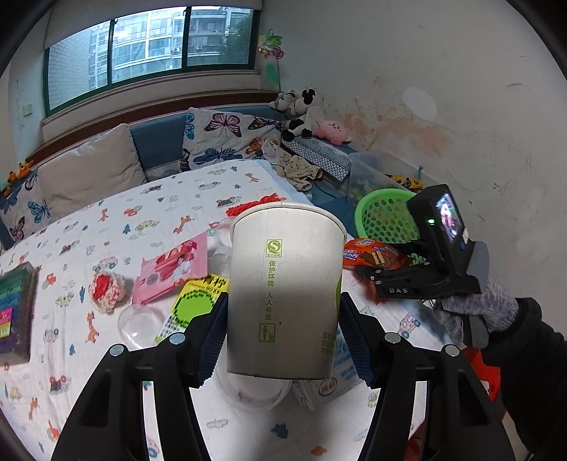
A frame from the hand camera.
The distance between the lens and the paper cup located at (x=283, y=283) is 0.09 m.
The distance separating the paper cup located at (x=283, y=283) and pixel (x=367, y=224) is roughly 0.44 m.
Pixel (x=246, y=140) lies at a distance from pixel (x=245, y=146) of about 0.04 m.
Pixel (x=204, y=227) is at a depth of 0.37 m.
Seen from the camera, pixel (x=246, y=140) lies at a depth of 1.12 m.
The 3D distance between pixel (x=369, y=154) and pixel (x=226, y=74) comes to 1.47 m.
